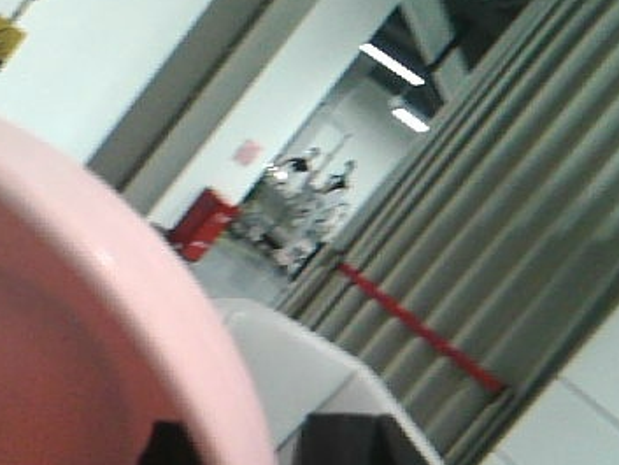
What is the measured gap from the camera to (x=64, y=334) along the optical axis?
140mm

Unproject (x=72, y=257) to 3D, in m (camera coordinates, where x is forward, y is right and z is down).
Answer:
(0.080, -0.022, 0.002)

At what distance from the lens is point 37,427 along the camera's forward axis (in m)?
0.146

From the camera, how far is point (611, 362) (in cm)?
253.8

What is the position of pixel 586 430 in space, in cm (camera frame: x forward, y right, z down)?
(257.3, 81.3, 58.4)

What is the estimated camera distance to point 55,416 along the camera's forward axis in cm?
14.5

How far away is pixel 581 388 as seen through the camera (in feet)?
8.376

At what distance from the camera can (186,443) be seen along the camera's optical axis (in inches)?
4.07

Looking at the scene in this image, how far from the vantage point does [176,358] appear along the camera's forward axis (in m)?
0.082

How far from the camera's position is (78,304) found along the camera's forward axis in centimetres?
13.5

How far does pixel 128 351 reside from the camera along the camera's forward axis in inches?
5.19

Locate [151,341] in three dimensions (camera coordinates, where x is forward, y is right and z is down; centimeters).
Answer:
(8.1, -1.5, 1.0)
